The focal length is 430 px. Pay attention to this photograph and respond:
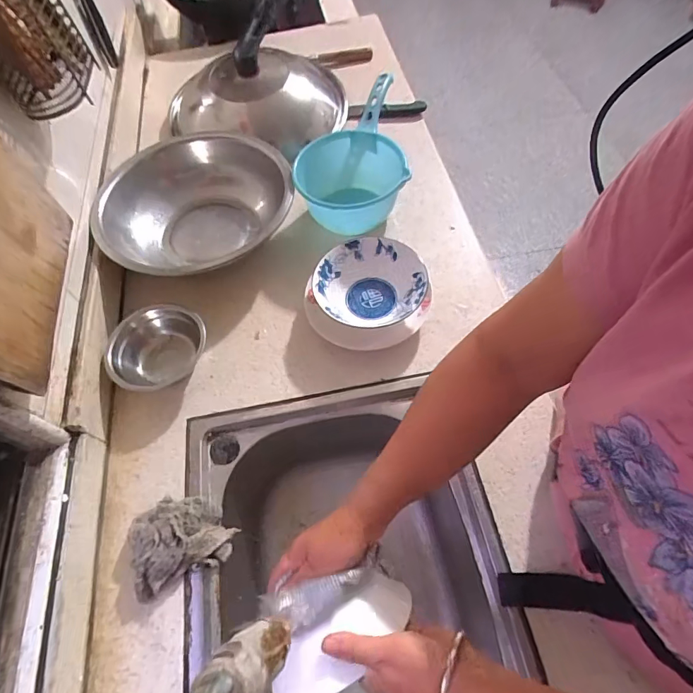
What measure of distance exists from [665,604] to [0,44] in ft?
2.52

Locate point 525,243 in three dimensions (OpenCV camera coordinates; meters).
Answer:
(0.759, -0.438, 1.815)

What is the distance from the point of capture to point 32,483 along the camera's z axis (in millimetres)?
474

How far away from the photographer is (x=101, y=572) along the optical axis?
1.625 ft

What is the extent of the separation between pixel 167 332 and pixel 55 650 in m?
0.38

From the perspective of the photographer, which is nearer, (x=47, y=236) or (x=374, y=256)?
(x=47, y=236)

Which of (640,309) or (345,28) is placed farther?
(345,28)

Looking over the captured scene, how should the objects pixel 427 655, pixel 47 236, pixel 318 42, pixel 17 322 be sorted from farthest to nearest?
pixel 318 42, pixel 47 236, pixel 17 322, pixel 427 655

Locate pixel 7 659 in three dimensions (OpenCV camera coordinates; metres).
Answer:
(-0.313, 0.288, 0.395)

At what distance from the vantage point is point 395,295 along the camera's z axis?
2.090 feet

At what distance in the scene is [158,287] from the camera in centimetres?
69.6

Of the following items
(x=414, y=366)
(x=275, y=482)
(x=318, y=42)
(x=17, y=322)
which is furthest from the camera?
(x=318, y=42)

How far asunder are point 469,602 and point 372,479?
0.33 m

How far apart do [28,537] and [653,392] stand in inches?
22.68

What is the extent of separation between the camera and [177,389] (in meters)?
0.61

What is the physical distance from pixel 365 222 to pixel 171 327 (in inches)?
13.33

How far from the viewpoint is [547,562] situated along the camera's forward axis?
1.565ft

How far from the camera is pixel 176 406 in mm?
608

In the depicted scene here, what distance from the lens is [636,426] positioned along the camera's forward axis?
0.828 ft

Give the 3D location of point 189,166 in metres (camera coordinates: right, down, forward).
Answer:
(-0.273, -0.313, 0.743)

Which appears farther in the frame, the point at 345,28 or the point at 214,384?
the point at 345,28

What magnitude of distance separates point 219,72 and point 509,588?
0.98 m

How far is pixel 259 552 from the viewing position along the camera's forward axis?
0.66m
